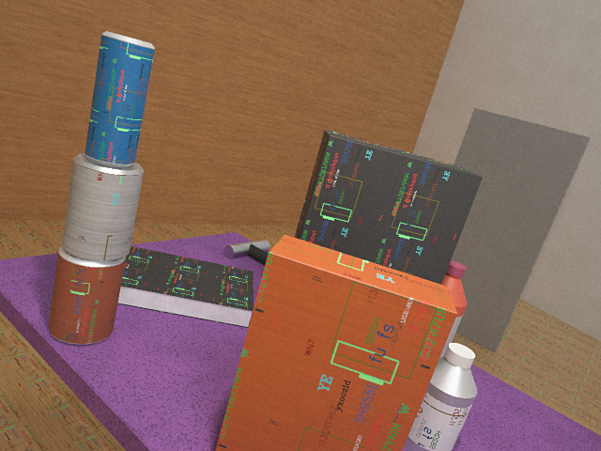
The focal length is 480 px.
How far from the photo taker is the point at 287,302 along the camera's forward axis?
0.398 m

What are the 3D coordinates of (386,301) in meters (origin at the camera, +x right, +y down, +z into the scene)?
(0.069, 0.061, 0.382)

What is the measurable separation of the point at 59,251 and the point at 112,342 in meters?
0.130

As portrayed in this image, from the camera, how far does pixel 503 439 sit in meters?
0.618

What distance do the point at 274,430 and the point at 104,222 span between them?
283 mm

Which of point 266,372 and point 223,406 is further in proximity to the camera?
point 223,406

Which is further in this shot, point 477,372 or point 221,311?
point 477,372

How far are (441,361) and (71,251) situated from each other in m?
0.431

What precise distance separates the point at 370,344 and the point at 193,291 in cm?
38.0

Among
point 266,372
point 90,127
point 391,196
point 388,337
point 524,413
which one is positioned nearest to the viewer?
point 388,337

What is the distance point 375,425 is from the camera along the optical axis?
411mm

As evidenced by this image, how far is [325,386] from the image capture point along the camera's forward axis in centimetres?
41.0

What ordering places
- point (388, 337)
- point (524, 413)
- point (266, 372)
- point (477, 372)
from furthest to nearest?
point (477, 372), point (524, 413), point (266, 372), point (388, 337)

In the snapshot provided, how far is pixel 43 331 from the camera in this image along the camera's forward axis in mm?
575

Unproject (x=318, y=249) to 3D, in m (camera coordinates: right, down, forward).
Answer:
(0.016, 0.022, 0.430)

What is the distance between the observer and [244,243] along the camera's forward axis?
0.965m

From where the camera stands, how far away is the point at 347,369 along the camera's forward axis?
40.3cm

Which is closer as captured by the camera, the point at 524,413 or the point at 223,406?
the point at 223,406

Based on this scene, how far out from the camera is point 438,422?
0.524m

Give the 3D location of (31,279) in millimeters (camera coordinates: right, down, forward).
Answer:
(-381, 76, 676)

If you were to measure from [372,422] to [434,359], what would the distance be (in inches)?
3.16

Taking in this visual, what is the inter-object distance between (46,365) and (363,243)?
5.120ft

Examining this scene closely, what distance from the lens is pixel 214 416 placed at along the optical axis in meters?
0.516
